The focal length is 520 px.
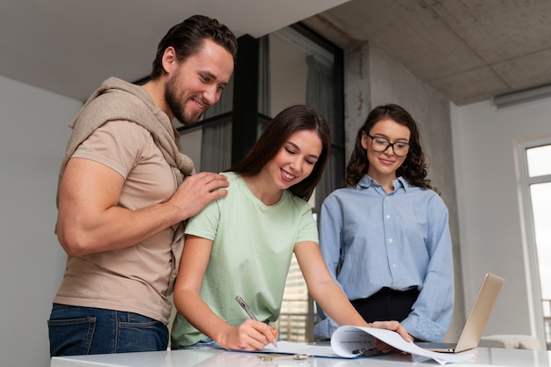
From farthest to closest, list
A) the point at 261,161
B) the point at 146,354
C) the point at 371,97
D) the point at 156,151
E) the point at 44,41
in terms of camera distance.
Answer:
the point at 371,97 → the point at 44,41 → the point at 261,161 → the point at 156,151 → the point at 146,354

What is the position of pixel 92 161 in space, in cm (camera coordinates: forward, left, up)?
(115, 40, 5)

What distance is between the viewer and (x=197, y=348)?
1.23 metres

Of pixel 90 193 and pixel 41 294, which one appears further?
pixel 41 294

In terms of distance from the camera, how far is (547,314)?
5.05 m

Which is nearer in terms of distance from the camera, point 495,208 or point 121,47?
point 121,47

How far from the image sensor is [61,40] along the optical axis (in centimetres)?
360

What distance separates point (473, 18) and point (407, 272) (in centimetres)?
296

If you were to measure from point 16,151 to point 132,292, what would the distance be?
3517 mm

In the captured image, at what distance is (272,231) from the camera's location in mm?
1492

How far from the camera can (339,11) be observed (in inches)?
158

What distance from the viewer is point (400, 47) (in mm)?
4539

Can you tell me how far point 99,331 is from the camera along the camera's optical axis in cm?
116

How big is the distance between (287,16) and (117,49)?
1276 millimetres

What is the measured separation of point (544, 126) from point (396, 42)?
189 cm

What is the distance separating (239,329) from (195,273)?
0.25 metres

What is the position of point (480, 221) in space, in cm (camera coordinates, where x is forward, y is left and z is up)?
(538, -210, -39)

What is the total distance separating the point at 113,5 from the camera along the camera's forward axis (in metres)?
3.16

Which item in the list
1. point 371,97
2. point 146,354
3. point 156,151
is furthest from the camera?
point 371,97

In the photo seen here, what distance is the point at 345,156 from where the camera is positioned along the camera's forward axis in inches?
171

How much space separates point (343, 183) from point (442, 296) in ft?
2.03

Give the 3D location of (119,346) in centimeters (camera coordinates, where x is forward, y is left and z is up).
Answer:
(117, 35, -36)

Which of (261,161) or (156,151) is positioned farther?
(261,161)
